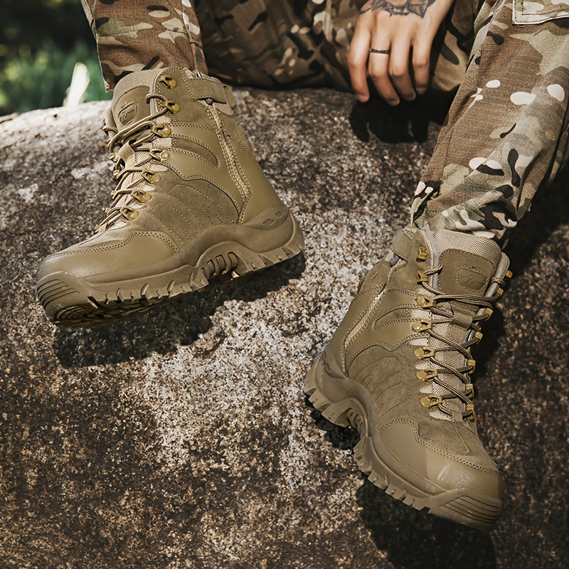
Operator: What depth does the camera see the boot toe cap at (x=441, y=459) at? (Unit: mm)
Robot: Around 907 millimetres.
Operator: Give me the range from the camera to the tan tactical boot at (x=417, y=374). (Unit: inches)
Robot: Around 37.6 inches.
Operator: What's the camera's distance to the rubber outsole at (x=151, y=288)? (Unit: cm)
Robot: Around 94.1 centimetres.
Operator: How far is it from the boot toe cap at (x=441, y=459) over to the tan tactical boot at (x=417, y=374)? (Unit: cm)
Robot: Around 9.3 centimetres.
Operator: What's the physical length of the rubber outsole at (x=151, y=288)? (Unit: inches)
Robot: Around 10.6 inches.
